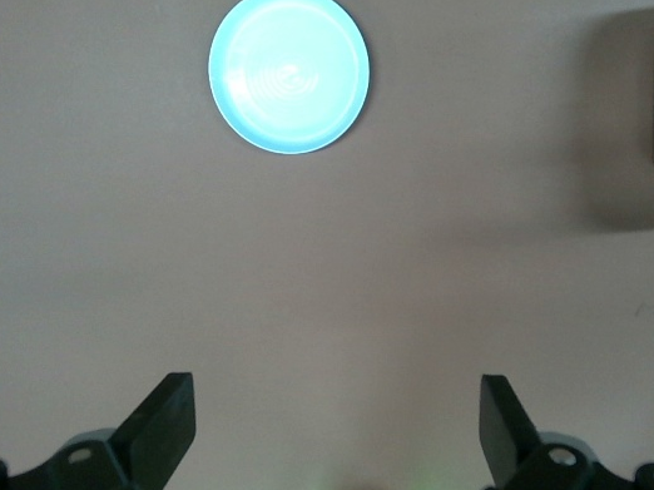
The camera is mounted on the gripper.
What's the camera's distance to the blue plate? around 56.2 centimetres
Give your best guess for how wide the blue plate is. around 18.4 centimetres
